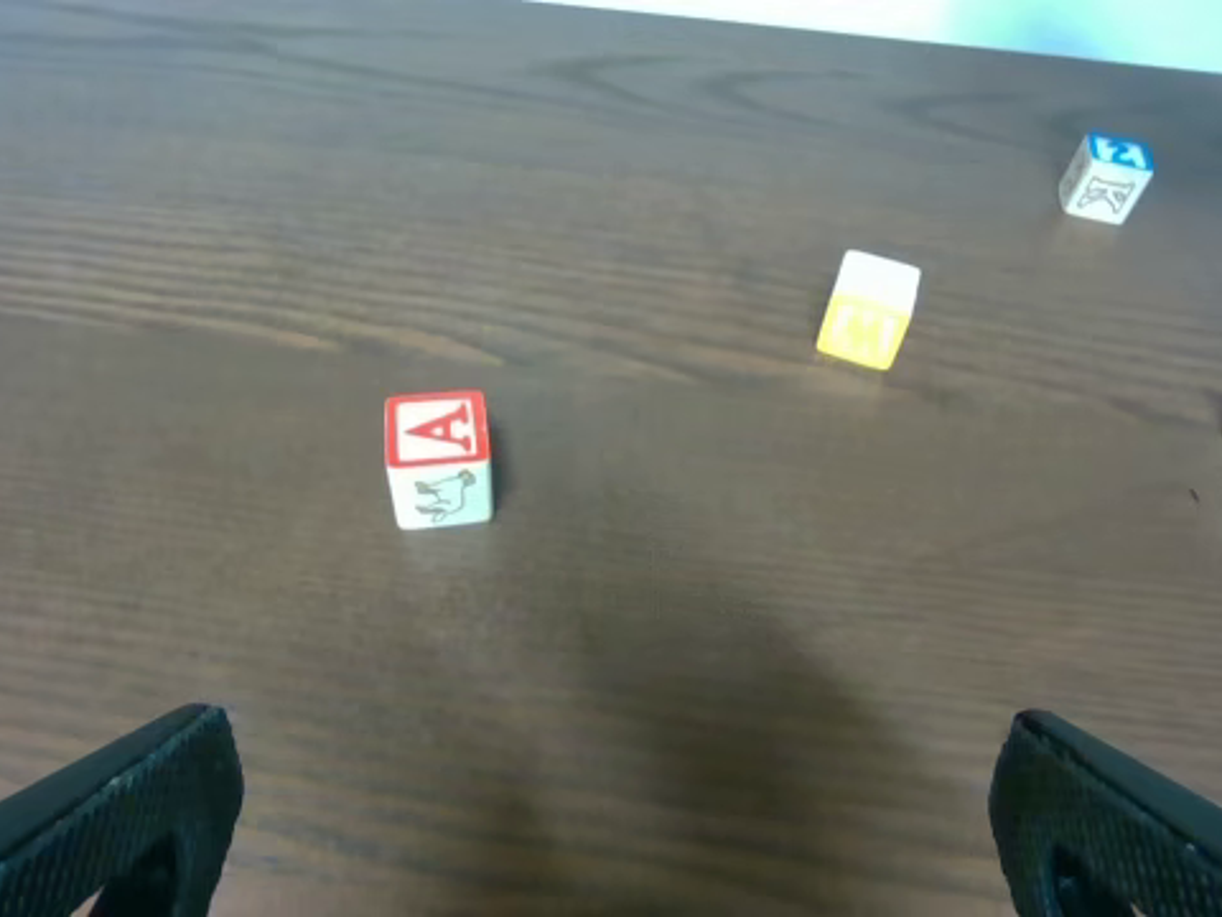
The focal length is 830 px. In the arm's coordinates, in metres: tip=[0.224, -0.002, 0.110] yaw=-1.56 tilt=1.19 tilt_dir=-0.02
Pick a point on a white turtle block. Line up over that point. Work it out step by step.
White turtle block: at (1108, 169)
Where the gripper would land: below the picture
Offset right in the picture ≈ 0.248 m
Offset up in the picture ≈ 0.332 m
Picture right, in the arm's axes = (cos(yaw), sin(yaw)) = (cos(-1.56), sin(-1.56)) = (0.011, -1.000)
Picture up, in the arm's axes = (-sin(yaw), cos(yaw)) = (1.000, 0.011)
Move = offset right × picture right + offset up × picture up = 0.248 × (0.011, -1.000) + 0.332 × (1.000, 0.011) = (0.335, -0.244) m
Goal = tip + move = (0.224, -0.002) + (0.335, -0.244) = (0.559, -0.246) m
Length of the move = √(0.335² + (-0.244)²) = 0.414 m
Already lined up (within 0.02 m)? 0.414 ≥ 0.02, so no
